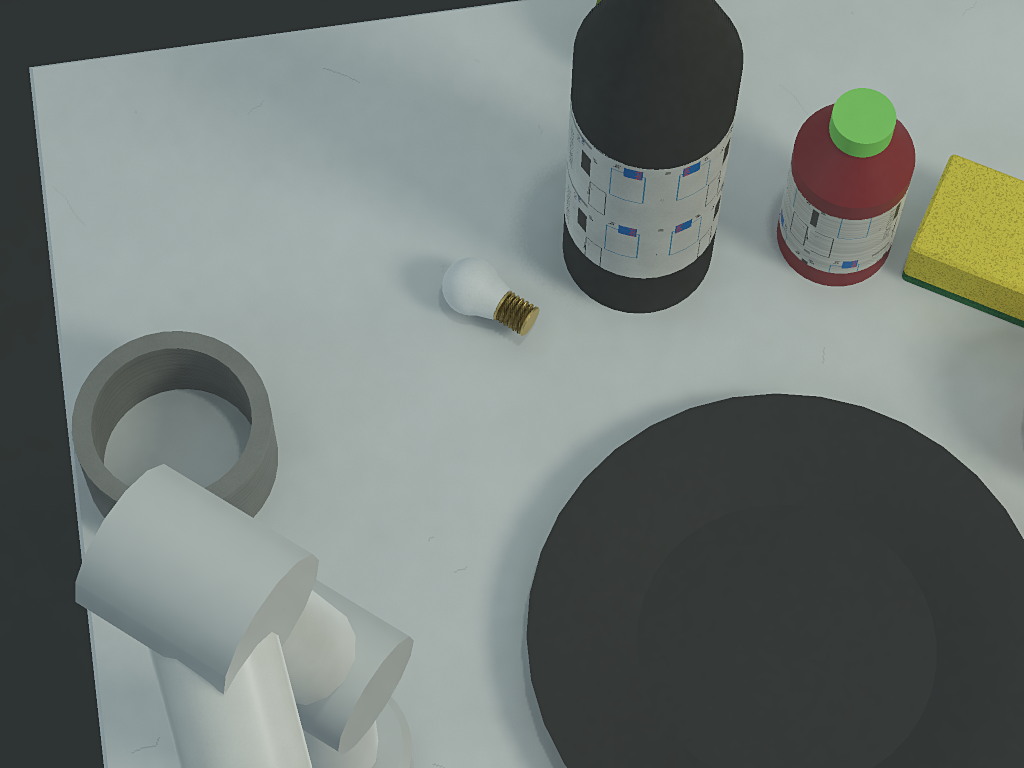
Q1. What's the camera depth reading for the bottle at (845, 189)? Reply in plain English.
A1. Roughly 1.30 meters.

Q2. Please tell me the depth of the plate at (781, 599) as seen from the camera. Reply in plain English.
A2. 1.31 meters from the camera.

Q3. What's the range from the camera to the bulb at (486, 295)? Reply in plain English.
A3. That's 1.35 meters.

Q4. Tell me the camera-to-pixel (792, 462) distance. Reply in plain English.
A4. Maybe 1.33 meters.

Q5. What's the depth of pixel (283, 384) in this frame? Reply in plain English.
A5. About 1.35 meters.

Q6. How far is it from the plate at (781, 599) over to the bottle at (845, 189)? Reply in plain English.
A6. roughly 0.20 meters

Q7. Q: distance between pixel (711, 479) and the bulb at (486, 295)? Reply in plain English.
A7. 0.14 meters

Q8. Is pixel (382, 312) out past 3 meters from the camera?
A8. No

